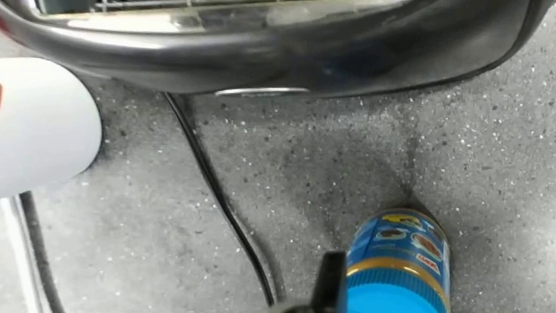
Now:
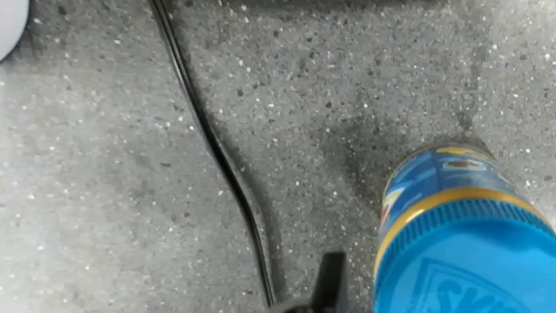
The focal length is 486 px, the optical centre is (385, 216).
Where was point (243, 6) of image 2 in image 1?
[242, 122]
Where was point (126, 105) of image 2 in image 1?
[169, 193]
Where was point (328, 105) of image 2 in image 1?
[307, 184]
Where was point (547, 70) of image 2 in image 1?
[464, 151]
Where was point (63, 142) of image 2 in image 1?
[128, 220]
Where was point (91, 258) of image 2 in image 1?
[152, 300]
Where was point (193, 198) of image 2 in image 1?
[219, 254]
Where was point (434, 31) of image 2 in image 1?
[377, 129]
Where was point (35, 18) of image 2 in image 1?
[106, 140]
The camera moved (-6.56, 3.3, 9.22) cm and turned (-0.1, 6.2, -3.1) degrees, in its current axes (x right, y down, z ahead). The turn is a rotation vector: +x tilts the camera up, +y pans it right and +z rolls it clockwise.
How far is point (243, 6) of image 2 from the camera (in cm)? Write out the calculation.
In image 1: (242, 122)
Lens distortion: small
Corrected for the turn = (242, 122) rotated by (0.1, -6.2, 3.1) degrees = (188, 108)
Shift in y = 108 − 6 = 102 px
Pixels from centre = 108 − 216 = -108 px
Depth = (focal length × move down − pixels from centre × move ahead) / shift = (486 × 3.3 − (-108) × 9.22) / 102 = (1603.8 − (-995.76)) / 102 = 2599.56 / 102 = 25.5 cm
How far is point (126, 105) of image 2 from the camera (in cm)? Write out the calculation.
In image 1: (169, 193)
Lens distortion: small
Corrected for the turn = (169, 193) rotated by (0.1, -6.2, 3.1) degrees = (104, 177)
Shift in y = 177 − 105 = 72 px
Pixels from centre = 177 − 216 = -39 px
Depth = (focal length × move down − pixels from centre × move ahead) / shift = (486 × 3.3 − (-39) × 9.22) / 72 = (1603.8 − (-359.58)) / 72 = 1963.38 / 72 = 27.3 cm
